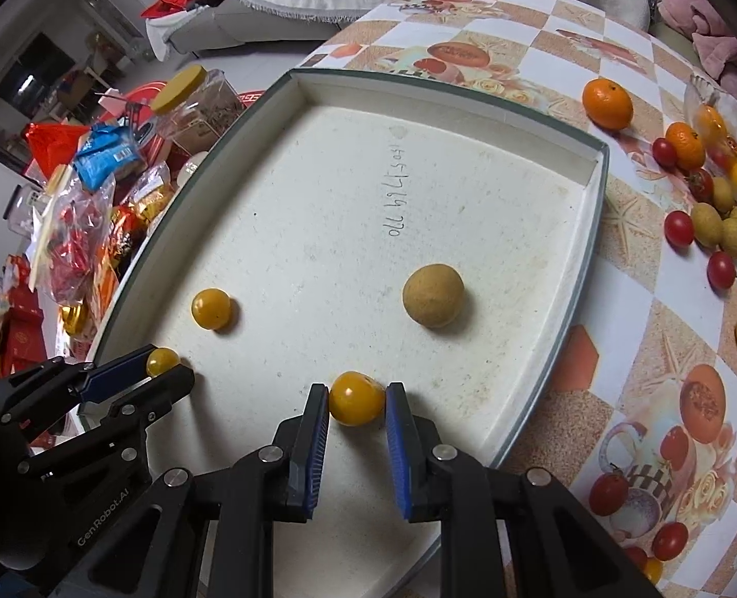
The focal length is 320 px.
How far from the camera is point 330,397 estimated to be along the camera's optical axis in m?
0.118

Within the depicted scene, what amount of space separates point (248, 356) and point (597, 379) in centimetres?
17.2

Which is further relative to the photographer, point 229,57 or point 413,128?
point 229,57

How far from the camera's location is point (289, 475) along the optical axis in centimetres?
6.9

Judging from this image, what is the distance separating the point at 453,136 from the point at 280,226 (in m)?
0.115

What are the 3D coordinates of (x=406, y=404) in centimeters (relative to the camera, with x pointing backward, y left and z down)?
(-10.4, -1.3, 3.6)

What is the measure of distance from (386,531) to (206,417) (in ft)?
0.363

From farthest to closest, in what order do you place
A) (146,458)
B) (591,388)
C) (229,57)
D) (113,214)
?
(229,57) > (113,214) > (591,388) > (146,458)

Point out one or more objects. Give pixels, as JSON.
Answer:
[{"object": "large orange mandarin", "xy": [607, 104]}, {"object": "checkered orange-and-white tablecloth", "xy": [634, 334]}, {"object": "clear glass bowl", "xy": [732, 140]}]

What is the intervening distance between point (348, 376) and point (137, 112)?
0.736m

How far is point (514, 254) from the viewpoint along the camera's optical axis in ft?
0.450

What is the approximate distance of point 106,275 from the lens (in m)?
0.319

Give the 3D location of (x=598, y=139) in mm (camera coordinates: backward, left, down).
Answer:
(-109, -114, -80)

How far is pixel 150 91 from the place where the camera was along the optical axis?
656 millimetres

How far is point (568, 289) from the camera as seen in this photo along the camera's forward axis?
10.9 centimetres

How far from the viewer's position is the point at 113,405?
0.337 ft

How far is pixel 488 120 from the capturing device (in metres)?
0.146

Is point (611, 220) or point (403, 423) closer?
point (403, 423)
